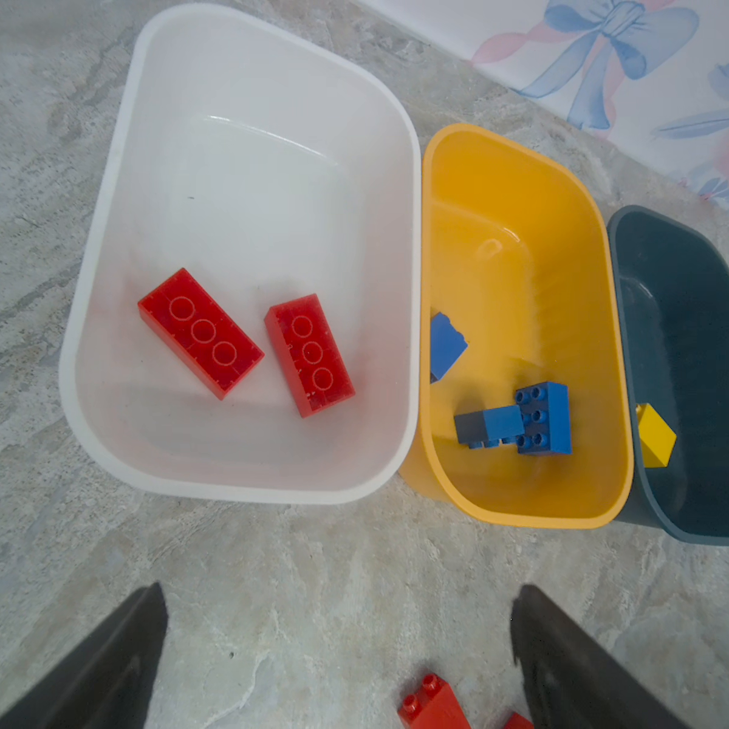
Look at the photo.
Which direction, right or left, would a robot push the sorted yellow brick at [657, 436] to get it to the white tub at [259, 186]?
left
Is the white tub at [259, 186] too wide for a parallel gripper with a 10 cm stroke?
yes
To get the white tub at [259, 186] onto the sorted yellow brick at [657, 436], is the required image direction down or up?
down
